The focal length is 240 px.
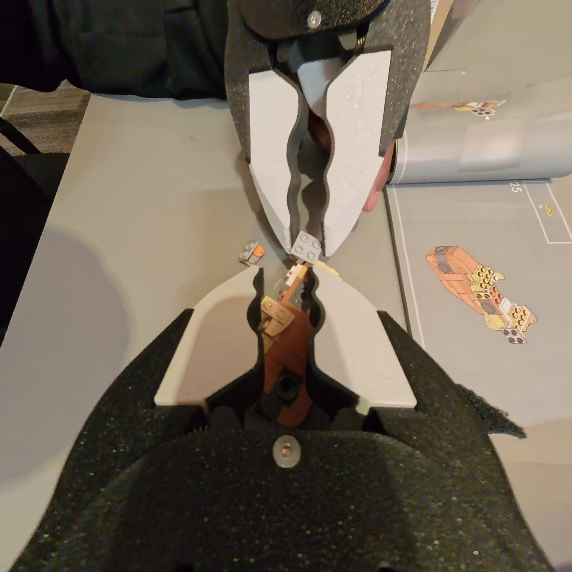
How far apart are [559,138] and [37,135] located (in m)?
2.231

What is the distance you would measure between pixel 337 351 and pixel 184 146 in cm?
23.7

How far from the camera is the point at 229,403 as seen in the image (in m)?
0.068

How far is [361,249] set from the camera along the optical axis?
17.7 centimetres

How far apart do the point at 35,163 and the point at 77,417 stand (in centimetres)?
38.8

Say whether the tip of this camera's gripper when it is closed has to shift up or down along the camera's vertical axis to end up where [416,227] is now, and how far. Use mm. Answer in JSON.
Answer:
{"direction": "up", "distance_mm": 34}

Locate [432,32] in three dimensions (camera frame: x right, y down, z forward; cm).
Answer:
(12.3, -21.4, 20.2)

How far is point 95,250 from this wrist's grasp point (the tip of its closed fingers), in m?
0.154

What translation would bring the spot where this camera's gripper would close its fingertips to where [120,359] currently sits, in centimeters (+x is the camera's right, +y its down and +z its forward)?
(-10.7, 5.7, 1.1)

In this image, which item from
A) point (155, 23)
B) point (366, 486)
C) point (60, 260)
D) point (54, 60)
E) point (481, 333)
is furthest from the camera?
point (54, 60)

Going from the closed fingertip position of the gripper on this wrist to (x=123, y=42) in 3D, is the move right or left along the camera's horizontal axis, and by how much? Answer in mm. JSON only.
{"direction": "left", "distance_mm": 147}

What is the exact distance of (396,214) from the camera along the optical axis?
0.598 feet

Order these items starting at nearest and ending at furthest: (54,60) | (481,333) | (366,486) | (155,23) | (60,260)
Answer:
1. (366,486)
2. (481,333)
3. (60,260)
4. (155,23)
5. (54,60)

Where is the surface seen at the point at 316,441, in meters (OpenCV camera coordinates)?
(0.007, 0.033, 0.051)

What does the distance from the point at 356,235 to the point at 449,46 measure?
0.870ft

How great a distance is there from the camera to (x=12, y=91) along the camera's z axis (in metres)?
1.618

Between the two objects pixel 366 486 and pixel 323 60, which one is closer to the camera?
pixel 366 486

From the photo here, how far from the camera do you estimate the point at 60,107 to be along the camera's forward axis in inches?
60.01

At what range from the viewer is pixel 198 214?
0.194 metres

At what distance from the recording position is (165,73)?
0.768 ft

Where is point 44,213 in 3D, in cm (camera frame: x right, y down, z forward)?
(-22.9, -6.9, 22.8)

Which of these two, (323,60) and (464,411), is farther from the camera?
(323,60)

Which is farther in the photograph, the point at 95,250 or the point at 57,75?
the point at 57,75

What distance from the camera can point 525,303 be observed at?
15.5 centimetres

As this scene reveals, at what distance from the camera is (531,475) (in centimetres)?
12.4

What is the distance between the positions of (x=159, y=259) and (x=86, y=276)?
0.179 feet

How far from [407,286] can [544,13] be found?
394 mm
